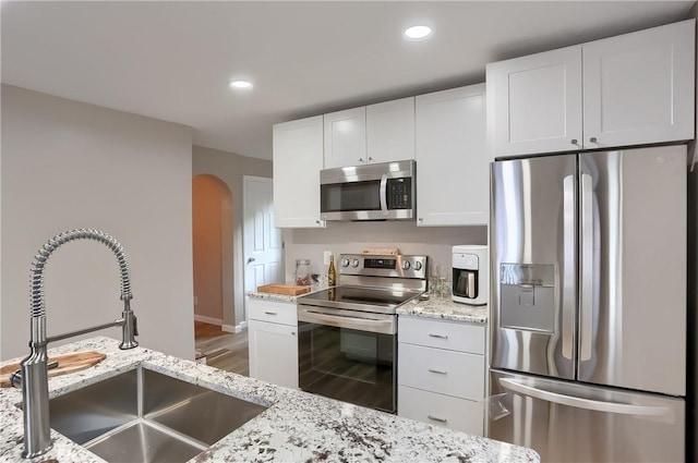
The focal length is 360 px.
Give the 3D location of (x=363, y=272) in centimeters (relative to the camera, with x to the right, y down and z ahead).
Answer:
(12, 35, 304)

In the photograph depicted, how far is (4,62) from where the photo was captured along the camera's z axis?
2025mm

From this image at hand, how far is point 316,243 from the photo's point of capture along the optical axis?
3.37m

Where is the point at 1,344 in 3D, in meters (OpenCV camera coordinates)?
(-2.22, 0.72, 2.31)

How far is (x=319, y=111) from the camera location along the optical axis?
3.01 meters

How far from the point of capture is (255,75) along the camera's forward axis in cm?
227

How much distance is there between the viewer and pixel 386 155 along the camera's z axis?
2625 millimetres

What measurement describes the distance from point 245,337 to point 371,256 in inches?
103

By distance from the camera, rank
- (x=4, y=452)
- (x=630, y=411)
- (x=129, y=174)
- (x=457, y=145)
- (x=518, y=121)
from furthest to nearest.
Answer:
(x=129, y=174) > (x=457, y=145) > (x=518, y=121) > (x=630, y=411) > (x=4, y=452)

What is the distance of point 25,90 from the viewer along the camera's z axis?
241 centimetres

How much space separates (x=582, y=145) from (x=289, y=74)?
5.52 ft

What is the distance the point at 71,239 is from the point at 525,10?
1.91m

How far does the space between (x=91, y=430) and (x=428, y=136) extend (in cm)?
229

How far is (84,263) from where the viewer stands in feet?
8.97

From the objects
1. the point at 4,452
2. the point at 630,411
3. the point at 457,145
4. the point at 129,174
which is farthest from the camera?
the point at 129,174

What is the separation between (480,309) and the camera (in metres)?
2.19

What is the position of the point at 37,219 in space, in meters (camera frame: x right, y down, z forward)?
(-2.12, -0.08, 2.46)

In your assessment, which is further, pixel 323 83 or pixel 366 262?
pixel 366 262

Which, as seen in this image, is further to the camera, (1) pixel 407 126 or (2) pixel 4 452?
(1) pixel 407 126

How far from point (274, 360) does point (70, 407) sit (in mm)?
1685

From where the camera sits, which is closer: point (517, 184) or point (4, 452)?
point (4, 452)

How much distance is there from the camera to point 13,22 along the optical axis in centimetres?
164

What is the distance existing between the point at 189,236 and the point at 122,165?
2.79 feet
